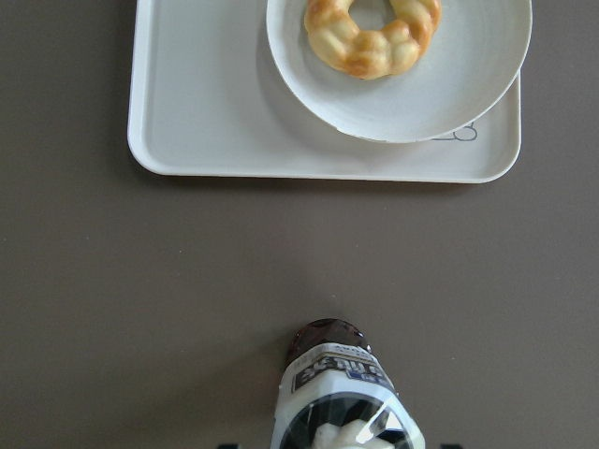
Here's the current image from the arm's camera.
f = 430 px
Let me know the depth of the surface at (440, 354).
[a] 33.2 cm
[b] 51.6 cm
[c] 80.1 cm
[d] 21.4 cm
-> a
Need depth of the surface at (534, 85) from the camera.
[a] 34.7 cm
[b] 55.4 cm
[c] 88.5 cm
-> a
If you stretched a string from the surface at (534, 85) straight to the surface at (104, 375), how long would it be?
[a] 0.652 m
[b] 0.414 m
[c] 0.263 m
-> b
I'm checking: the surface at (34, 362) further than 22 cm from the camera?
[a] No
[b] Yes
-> b
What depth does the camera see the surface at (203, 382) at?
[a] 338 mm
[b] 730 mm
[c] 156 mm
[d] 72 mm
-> a
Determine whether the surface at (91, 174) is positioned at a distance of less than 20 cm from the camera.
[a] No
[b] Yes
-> a
